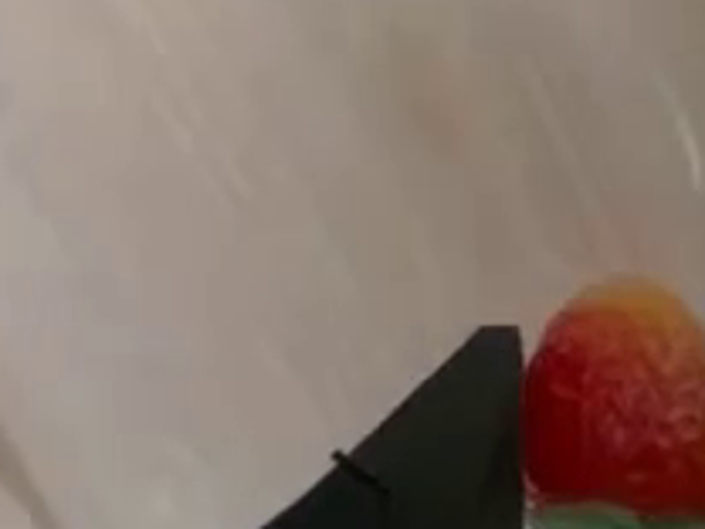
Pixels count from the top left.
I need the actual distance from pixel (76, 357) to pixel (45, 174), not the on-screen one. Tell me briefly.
I get 27 mm.
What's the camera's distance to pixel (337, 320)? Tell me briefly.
About 151 mm.
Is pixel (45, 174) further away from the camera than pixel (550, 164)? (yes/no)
Yes.
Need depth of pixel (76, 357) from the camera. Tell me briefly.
Estimated at 166 mm.
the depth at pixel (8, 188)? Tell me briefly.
Roughly 161 mm.
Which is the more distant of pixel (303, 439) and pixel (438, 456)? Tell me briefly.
Pixel (303, 439) sits farther back.
